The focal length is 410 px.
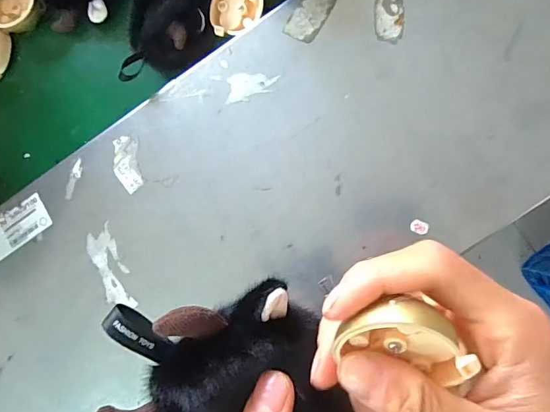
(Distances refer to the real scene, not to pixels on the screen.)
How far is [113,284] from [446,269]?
0.910 feet

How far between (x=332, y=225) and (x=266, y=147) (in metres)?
0.079

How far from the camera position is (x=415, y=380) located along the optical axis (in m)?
0.155

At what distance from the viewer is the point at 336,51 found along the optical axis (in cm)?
31.5

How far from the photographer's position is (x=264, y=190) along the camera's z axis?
322 mm

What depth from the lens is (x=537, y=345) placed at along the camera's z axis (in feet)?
0.487

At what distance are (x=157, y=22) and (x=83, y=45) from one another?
98 millimetres

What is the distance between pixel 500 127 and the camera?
0.283m

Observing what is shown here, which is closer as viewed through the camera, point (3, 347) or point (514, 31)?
point (514, 31)

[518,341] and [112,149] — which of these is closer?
[518,341]

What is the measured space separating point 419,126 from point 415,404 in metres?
0.203

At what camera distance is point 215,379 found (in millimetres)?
174

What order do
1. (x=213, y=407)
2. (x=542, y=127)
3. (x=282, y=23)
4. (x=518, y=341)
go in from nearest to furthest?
(x=518, y=341) < (x=213, y=407) < (x=542, y=127) < (x=282, y=23)

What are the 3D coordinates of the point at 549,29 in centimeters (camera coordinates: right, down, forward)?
(19.9, -12.8, 27.8)

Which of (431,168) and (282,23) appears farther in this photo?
(282,23)

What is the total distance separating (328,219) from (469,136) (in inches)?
4.71

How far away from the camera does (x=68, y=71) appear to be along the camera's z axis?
1.309 ft

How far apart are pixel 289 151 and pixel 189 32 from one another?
133 mm

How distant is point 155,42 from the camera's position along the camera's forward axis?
345 millimetres

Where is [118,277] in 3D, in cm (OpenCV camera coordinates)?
(-12.4, 5.6, 34.7)

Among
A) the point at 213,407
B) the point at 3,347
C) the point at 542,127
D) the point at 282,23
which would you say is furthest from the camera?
the point at 3,347

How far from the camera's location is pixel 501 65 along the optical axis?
0.284 meters

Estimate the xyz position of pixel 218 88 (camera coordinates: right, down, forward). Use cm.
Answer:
(-4.5, -9.5, 33.3)
